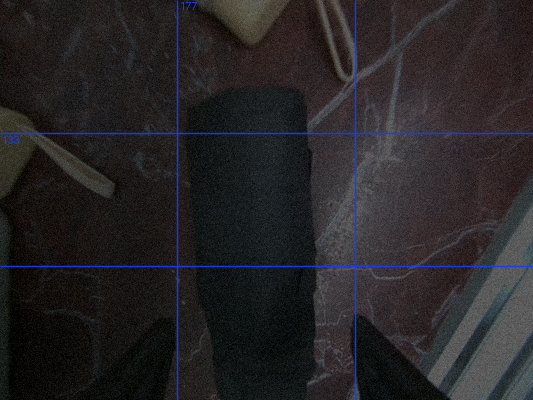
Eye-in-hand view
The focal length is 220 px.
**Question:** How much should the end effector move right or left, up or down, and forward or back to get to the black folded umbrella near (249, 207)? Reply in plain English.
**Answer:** The fingertips will meet the black folded umbrella near (249, 207) after a gripper-frame move of 5 millimeters left, 42 millimeters up and 20 millimeters forward.

